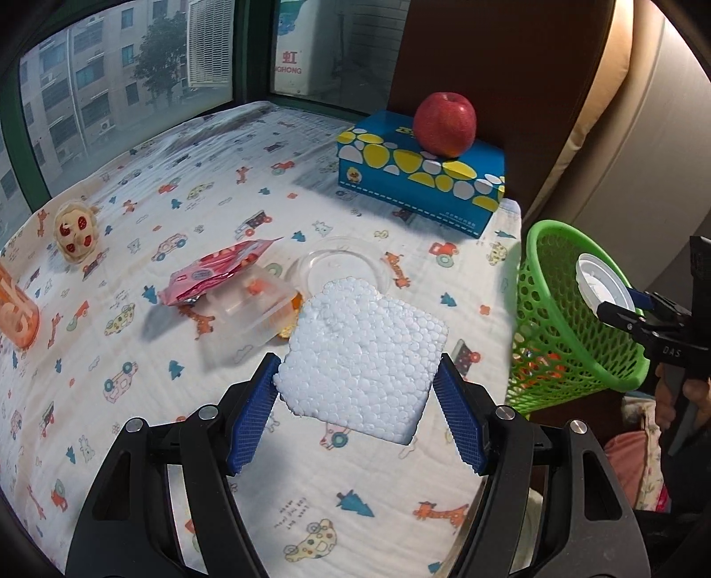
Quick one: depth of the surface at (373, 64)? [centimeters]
About 84.2 cm.
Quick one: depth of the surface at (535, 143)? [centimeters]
About 32.6 cm.
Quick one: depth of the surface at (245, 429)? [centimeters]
About 7.3 cm.
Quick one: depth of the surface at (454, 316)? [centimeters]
About 26.8 cm.
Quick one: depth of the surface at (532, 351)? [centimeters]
About 27.1 cm.
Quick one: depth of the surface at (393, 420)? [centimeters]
About 9.6 cm.
